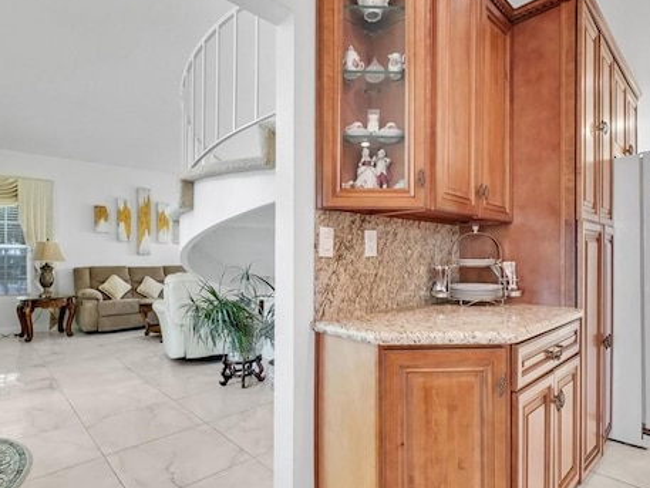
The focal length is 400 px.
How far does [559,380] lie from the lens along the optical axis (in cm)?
160

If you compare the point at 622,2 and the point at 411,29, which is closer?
the point at 411,29

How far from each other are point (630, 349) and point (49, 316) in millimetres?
7141

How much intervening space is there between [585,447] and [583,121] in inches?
62.9

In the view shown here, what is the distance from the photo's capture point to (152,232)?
24.1ft

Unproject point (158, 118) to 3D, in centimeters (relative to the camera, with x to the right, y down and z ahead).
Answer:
(-194, -146, 489)

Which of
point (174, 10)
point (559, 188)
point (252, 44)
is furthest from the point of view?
point (252, 44)

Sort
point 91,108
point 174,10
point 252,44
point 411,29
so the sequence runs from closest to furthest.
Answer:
point 411,29 < point 174,10 < point 252,44 < point 91,108

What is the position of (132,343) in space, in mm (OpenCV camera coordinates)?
(-2469, 1294, 5265)

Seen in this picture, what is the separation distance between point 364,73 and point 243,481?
6.57 ft

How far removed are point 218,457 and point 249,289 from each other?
158 centimetres

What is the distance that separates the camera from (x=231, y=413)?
9.43 ft

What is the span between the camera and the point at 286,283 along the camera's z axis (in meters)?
1.49

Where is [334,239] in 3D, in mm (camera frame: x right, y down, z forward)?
(43, -15, 1648)

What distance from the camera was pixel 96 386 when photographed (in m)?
3.53

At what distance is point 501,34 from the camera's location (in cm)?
205

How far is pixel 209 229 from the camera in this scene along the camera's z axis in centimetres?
243

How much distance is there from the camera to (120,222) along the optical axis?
272 inches

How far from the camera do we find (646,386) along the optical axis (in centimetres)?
233

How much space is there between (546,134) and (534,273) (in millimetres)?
706

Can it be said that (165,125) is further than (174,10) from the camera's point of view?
Yes

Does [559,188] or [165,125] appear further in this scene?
[165,125]

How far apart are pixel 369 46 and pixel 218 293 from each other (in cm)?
249
